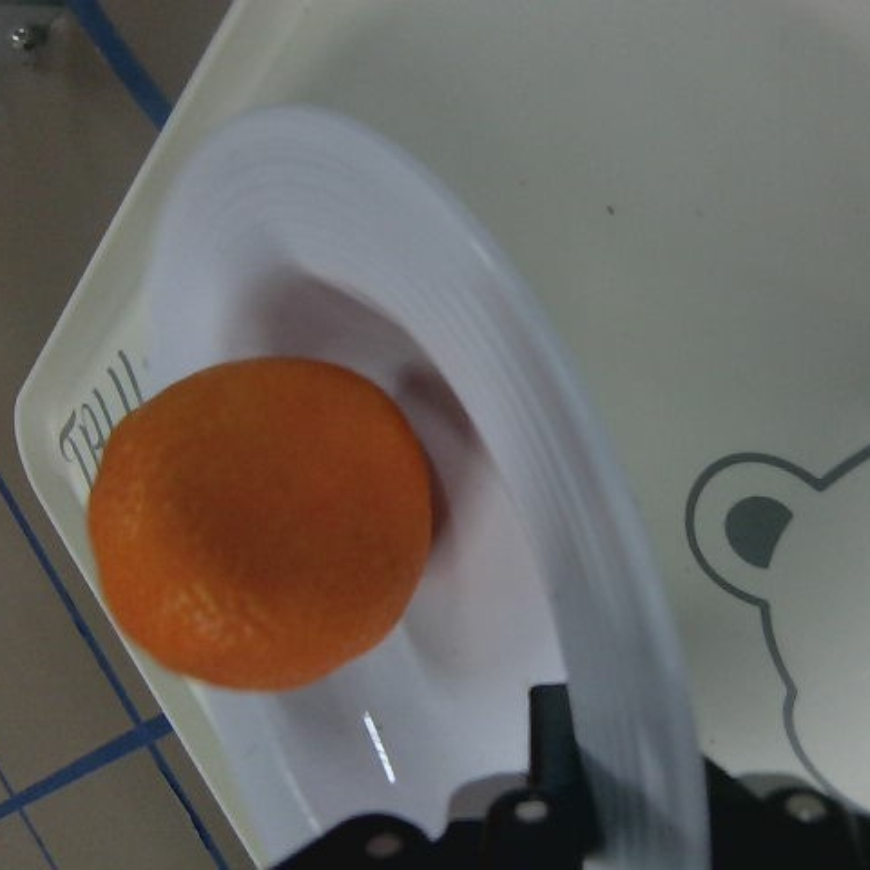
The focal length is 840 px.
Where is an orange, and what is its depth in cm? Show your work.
Pixel: (261, 515)
Edge pixels: (89, 523), (430, 523)
Size in pixels = 430 - 89 = 341 px
True size ≈ 5.8 cm
Distance from the camera = focal length × true size / size in pixels = 840 × 5.8 / 341 = 14.3 cm
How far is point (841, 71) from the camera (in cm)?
14.5
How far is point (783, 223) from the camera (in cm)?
15.8
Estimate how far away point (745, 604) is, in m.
0.188
